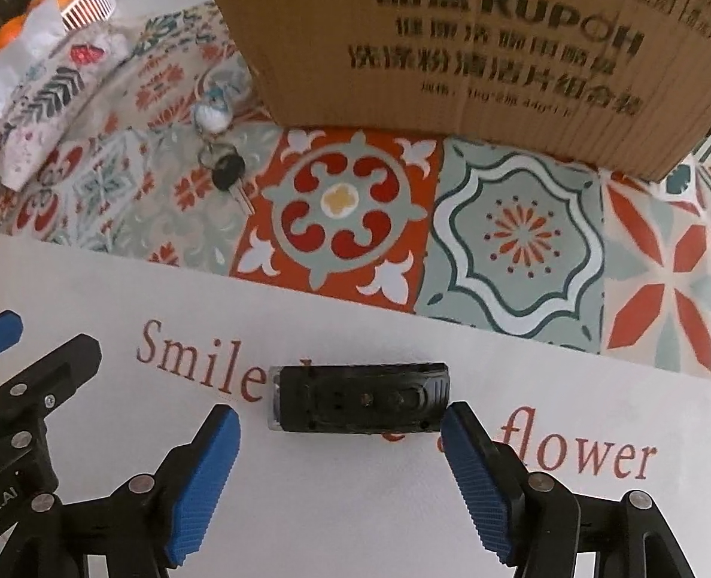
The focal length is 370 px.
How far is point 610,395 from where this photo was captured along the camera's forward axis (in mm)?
136

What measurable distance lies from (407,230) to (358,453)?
4.08 inches

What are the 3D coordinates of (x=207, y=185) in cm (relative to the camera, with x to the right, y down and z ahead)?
(-8.6, -6.2, 19.9)

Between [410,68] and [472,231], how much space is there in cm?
8.1

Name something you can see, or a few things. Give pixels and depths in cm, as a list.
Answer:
- box (483, 22): 10.6 cm
- table (394, 560): 12.9 cm

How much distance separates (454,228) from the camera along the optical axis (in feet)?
0.557

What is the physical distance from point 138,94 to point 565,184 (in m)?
0.328

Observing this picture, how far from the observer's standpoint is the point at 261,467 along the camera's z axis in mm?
149

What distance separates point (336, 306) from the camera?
16.7cm

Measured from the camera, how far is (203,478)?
79mm

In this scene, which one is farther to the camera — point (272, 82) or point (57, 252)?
point (57, 252)

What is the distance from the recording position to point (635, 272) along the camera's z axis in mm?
150

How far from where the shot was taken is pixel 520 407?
0.142 meters

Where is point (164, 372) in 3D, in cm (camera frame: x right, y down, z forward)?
(-9.9, 4.2, 16.9)

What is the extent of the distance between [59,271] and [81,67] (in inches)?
8.25

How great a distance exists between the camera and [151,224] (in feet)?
0.650

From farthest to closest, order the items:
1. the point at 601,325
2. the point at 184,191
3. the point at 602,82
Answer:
the point at 184,191 → the point at 601,325 → the point at 602,82

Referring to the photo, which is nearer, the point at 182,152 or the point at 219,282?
the point at 219,282
